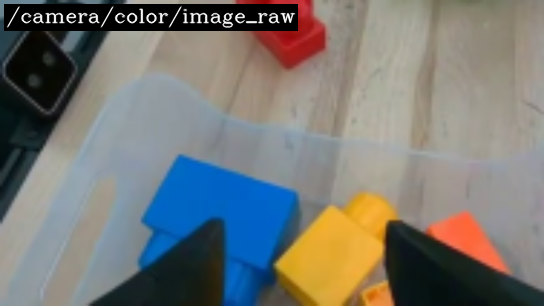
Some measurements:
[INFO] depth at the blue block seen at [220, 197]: 0.18 meters.
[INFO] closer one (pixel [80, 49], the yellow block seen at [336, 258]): The yellow block seen at [336, 258].
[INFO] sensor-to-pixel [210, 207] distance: 0.18 meters.
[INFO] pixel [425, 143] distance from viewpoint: 0.23 meters.
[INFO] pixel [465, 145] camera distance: 0.22 meters.
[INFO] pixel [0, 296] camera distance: 0.21 meters.
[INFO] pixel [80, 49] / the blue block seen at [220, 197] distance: 0.19 meters.
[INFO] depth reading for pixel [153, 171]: 0.24 meters.
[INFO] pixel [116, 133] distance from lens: 0.26 meters.
